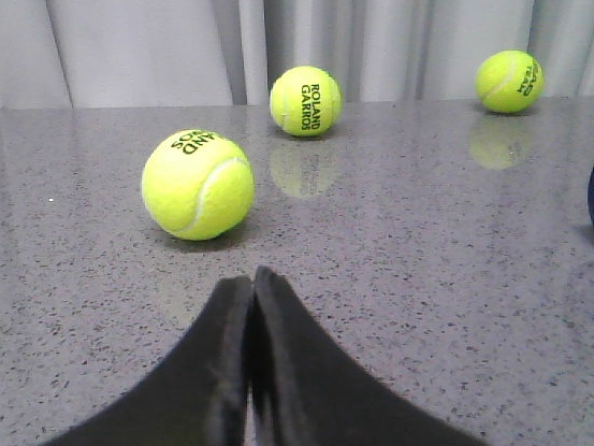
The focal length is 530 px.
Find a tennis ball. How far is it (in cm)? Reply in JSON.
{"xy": [197, 183], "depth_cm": 29.5}
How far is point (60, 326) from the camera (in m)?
0.257
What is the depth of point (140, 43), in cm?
62.0
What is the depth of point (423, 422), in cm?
6.5
